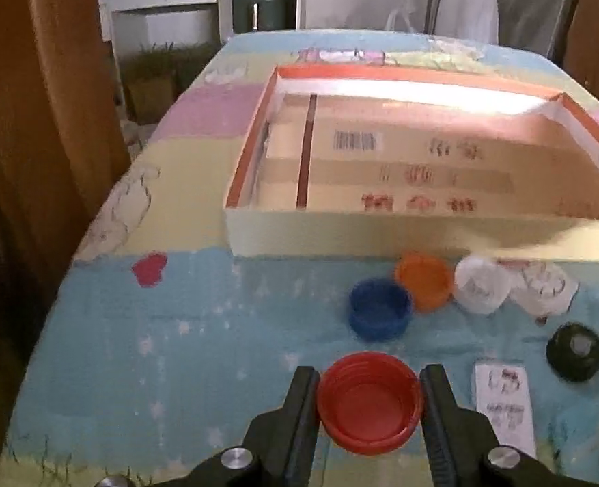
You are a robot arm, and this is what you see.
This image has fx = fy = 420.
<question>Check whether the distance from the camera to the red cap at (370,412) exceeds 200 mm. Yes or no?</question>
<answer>No.</answer>
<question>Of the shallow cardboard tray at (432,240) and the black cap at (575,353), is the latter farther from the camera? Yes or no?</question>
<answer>No.</answer>
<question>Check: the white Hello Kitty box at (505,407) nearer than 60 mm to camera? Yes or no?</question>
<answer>No.</answer>
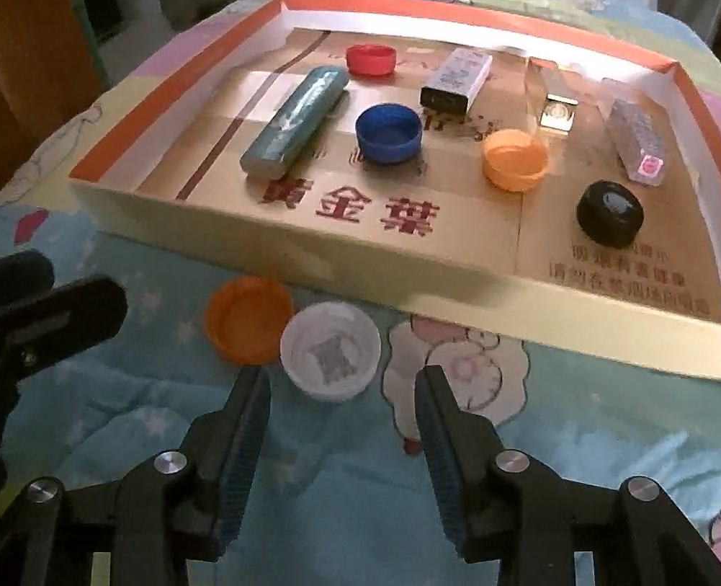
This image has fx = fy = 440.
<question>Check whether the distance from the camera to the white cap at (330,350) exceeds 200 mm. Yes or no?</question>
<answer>No.</answer>
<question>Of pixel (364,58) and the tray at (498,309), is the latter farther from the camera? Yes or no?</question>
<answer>No.</answer>
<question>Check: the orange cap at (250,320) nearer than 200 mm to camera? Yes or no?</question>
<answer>Yes.</answer>
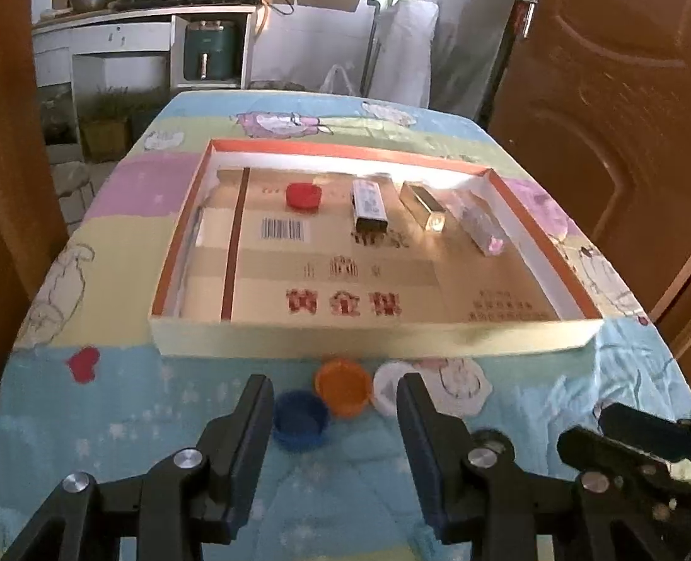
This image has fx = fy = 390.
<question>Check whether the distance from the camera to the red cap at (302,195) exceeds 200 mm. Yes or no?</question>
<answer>Yes.</answer>
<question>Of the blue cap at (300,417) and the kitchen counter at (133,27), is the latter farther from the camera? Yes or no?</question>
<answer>Yes.</answer>
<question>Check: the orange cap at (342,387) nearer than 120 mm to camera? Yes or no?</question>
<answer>No.</answer>
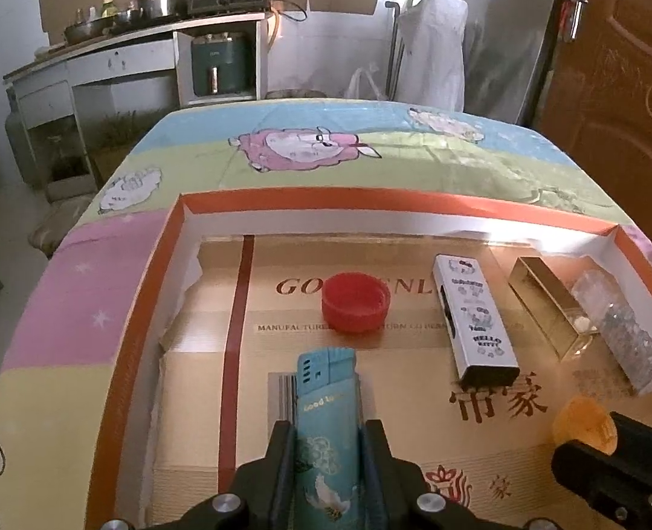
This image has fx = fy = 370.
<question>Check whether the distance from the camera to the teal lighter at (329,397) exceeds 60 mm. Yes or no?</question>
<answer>Yes.</answer>
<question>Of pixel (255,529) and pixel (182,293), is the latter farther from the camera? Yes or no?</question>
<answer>Yes.</answer>
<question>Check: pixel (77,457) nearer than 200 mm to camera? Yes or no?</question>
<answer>Yes.</answer>
